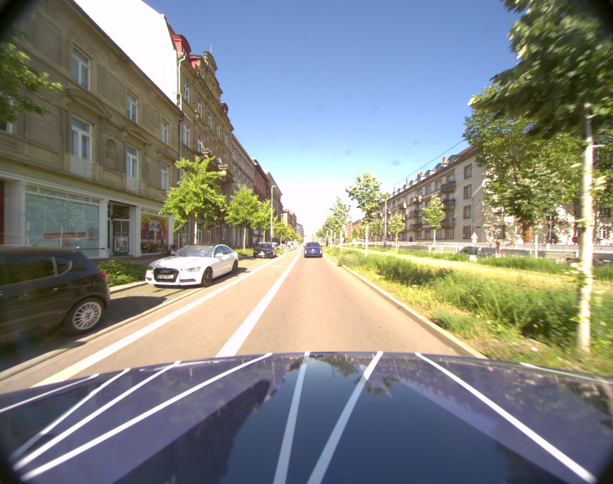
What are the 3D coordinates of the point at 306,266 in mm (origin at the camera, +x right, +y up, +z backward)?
(-71, -1440, -13885)

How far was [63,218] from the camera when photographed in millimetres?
10238

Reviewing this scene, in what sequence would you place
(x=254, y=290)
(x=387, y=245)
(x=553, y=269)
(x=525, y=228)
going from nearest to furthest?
1. (x=254, y=290)
2. (x=553, y=269)
3. (x=525, y=228)
4. (x=387, y=245)

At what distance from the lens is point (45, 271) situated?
321 cm

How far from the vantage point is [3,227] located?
27.7 ft

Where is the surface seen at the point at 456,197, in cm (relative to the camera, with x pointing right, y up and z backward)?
(2499, 779, -3618)

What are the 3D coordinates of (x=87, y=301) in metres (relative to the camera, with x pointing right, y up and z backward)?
(-3.64, -0.95, -3.56)

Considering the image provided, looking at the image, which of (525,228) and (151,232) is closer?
(151,232)

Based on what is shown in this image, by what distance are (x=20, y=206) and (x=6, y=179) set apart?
1.02m

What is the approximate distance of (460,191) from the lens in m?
35.2

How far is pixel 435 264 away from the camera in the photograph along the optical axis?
14.8 m

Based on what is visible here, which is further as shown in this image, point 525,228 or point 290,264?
point 525,228

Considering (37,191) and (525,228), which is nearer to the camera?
(37,191)

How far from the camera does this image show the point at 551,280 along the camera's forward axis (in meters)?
9.25

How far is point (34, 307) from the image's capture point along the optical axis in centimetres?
296

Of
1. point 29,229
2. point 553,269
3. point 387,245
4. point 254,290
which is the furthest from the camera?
point 387,245

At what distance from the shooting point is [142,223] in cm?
1495

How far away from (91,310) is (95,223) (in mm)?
11349

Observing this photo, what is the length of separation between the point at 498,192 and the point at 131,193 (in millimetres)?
36739

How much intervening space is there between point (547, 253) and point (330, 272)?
42.3 ft

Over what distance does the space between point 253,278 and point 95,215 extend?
972 centimetres

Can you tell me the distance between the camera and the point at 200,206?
11672mm

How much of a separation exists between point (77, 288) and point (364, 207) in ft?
41.7
